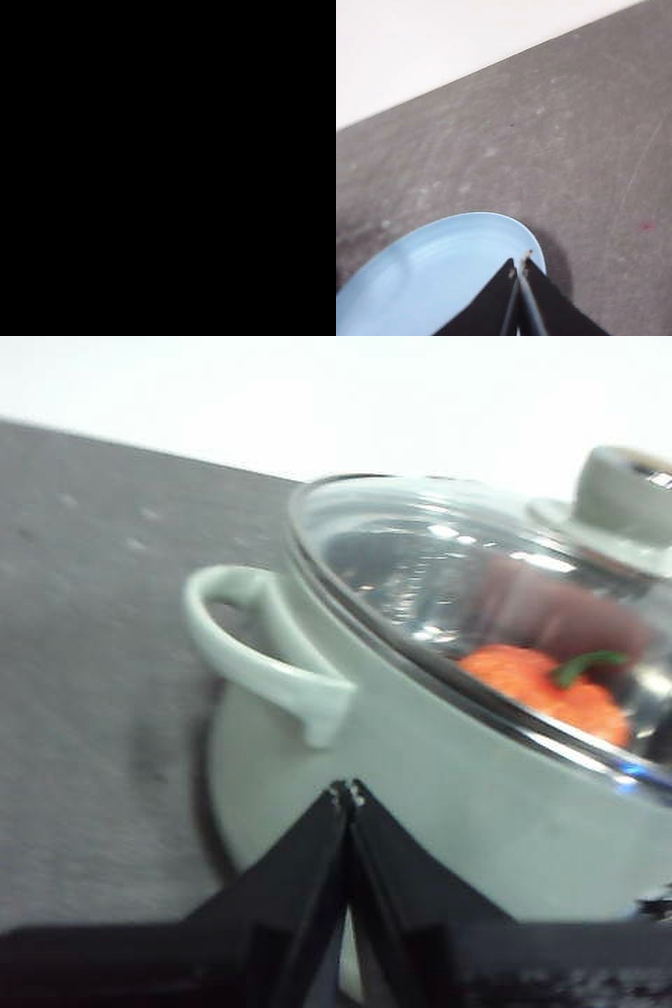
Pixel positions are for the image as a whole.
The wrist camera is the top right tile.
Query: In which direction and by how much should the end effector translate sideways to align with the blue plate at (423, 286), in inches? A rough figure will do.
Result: 3 to the left
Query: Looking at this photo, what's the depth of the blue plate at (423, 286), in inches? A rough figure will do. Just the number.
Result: 13
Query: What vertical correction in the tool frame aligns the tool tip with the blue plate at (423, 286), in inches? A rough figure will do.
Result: 5 down
